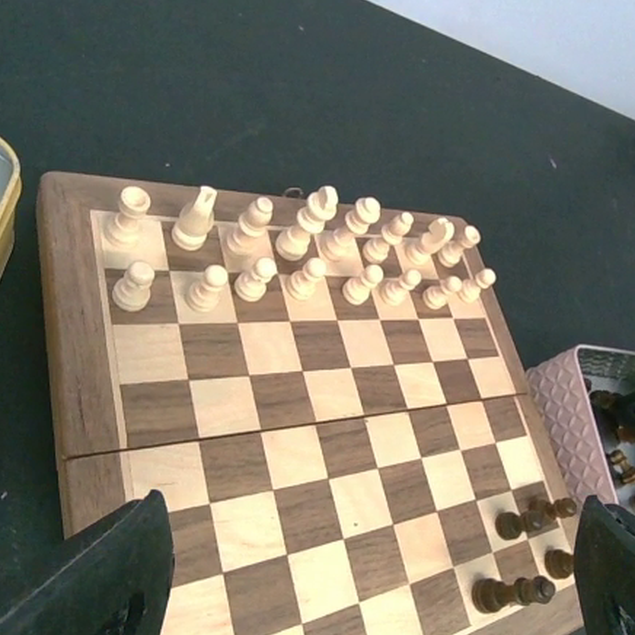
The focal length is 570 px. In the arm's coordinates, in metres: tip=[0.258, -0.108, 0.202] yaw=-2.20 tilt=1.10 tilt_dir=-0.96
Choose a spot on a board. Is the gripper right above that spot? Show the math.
Board: pixel (335, 449)
Where the gripper would land: (144, 616)
Error right in the picture ≈ 0.078 m
Error up in the picture ≈ 0.083 m
Picture right, in the arm's axes = (cos(yaw), sin(yaw)) = (cos(-2.20), sin(-2.20)) = (-0.589, -0.808)
Picture up, in the arm's axes = (-sin(yaw), cos(yaw)) = (0.808, -0.589)
Move = error right × picture right + error up × picture up = 0.078 × (-0.589, -0.808) + 0.083 × (0.808, -0.589) = (0.021, -0.112) m
New position = tip + move = (0.258, -0.108) + (0.021, -0.112) = (0.279, -0.220) m
Length of the move = √(0.021² + (-0.112)²) = 0.114 m
Lined up (within 0.02 m)? 0.114 ≥ 0.02, so no
